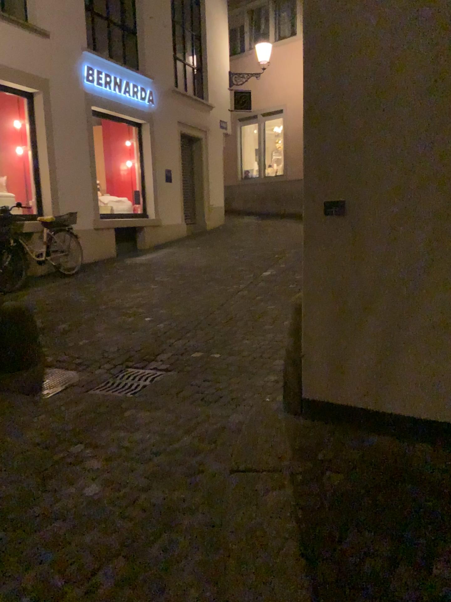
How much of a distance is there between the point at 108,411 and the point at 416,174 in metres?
2.28

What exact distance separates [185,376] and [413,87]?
2.44m

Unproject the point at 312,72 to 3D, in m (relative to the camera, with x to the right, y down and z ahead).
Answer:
(0.44, -1.10, 2.49)

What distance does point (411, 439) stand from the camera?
2488mm

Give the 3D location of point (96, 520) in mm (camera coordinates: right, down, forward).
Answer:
(-540, 949, 2107)

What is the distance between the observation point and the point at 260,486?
86.9 inches

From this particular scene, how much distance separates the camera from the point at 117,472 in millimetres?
2465

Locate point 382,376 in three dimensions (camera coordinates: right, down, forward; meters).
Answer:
(0.81, 0.42, 2.56)

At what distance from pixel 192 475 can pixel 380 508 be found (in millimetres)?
878

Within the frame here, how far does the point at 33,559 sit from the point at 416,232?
2136mm

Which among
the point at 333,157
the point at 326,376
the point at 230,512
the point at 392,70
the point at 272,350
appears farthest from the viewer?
the point at 272,350

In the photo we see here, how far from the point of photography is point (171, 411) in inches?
124

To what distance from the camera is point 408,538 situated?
179cm

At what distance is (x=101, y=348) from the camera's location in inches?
177

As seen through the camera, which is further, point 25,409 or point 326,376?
point 25,409

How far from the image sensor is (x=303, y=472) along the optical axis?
2.27m

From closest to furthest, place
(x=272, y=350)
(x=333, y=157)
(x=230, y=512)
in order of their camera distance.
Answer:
1. (x=230, y=512)
2. (x=333, y=157)
3. (x=272, y=350)

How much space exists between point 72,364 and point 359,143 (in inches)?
114

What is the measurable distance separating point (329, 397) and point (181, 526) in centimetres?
108

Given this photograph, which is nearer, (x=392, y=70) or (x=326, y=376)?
(x=392, y=70)

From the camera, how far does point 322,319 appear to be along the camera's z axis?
2676 mm

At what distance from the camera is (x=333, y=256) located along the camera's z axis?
2.59 metres
